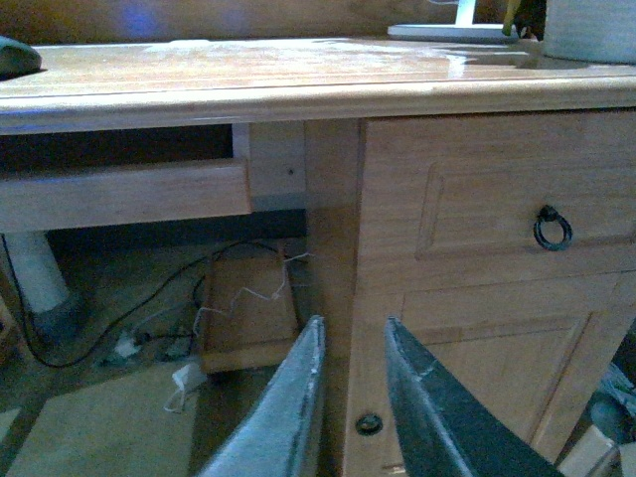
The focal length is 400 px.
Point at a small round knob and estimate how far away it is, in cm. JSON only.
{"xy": [549, 214], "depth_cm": 40.0}
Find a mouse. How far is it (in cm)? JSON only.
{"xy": [18, 59], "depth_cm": 38.0}
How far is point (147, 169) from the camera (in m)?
0.326
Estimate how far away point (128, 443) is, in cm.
93.1
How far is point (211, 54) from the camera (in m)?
0.531
